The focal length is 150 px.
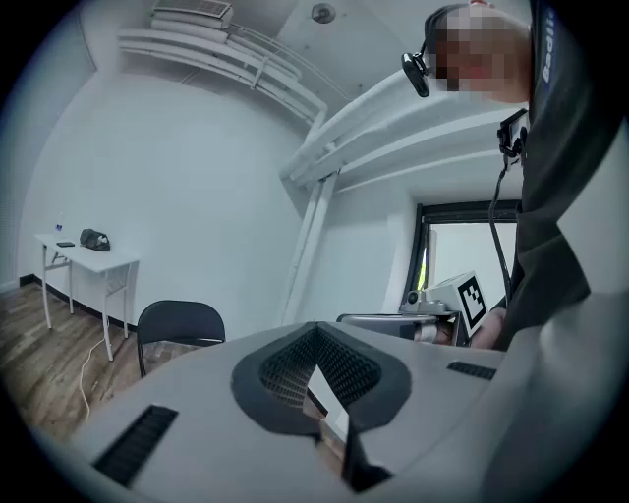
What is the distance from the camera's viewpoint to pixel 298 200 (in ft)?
5.783

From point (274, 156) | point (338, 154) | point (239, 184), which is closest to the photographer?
point (338, 154)

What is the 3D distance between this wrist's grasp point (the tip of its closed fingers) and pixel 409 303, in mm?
152

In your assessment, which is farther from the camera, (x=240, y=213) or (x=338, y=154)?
(x=240, y=213)

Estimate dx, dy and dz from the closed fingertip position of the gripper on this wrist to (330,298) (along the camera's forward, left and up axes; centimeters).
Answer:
(107.8, -12.5, -34.1)

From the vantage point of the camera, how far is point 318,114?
1265mm

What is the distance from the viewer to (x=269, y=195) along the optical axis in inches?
61.27

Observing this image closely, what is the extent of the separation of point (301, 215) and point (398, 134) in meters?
1.322

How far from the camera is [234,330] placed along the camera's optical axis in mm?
1402

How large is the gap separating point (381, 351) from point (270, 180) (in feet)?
5.870

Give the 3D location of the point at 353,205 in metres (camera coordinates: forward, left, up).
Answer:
(1.288, -0.350, 0.407)

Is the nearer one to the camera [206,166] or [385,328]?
[385,328]

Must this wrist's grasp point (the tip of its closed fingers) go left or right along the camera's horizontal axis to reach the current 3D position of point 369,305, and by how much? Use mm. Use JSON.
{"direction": "right", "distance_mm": 352}

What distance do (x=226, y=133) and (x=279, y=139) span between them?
0.631m

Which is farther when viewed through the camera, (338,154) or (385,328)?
(338,154)

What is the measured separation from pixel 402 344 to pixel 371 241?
1.046 meters

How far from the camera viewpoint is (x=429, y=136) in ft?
2.203

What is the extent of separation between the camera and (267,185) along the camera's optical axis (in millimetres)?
1536

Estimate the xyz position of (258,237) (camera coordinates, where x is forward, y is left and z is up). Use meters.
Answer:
(1.524, 0.595, 0.144)

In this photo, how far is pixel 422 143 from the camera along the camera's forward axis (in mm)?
737

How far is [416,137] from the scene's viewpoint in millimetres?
751

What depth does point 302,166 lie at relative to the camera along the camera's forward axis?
1.372 metres

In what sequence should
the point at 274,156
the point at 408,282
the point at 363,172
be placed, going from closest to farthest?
1. the point at 408,282
2. the point at 363,172
3. the point at 274,156

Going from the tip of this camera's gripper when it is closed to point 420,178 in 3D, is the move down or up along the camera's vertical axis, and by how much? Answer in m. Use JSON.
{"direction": "up", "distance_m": 0.570}

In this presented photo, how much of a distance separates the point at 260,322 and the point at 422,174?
209.3 centimetres

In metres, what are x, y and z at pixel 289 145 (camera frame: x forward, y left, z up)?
(1.636, 0.319, 1.331)

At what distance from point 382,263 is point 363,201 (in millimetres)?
580
